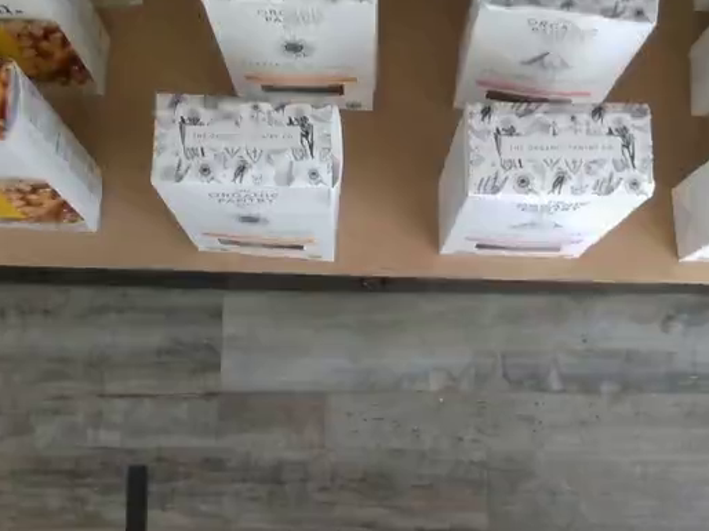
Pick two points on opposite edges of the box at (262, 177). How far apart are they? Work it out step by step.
Physical span ≈ 12.2 cm
Edge pixels: (154, 169), (339, 184)
Span in the image = sqrt((339 - 154)^2 + (184 - 169)^2) = 186 px
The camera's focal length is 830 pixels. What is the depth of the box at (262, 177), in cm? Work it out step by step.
Distance = focal length * physical span / span in the image = 830 * 12.2 / 186 = 54.4 cm
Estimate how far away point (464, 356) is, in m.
0.77
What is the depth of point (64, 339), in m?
0.78
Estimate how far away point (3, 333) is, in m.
0.78
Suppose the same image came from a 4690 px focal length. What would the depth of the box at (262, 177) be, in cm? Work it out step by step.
Distance = focal length * physical span / span in the image = 4690 * 12.2 / 186 = 307.6 cm
